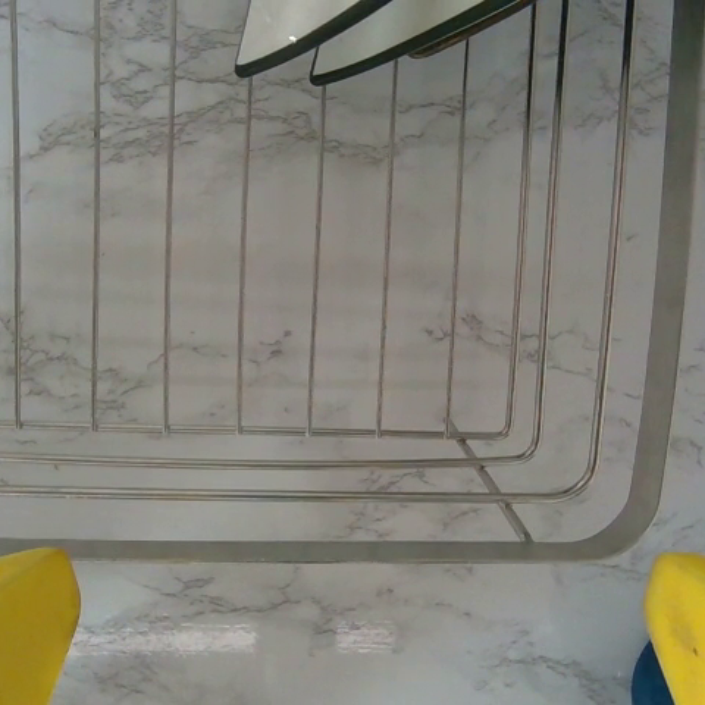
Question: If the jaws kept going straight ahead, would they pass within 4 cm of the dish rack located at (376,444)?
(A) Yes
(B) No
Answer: B

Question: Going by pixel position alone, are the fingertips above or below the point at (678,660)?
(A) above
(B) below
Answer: A

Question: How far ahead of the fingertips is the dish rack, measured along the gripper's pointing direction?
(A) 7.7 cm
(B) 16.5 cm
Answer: B

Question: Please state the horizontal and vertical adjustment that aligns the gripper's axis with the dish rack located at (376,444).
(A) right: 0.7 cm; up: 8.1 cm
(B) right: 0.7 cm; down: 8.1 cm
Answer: B

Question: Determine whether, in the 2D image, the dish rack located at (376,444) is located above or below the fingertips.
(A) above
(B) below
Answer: A

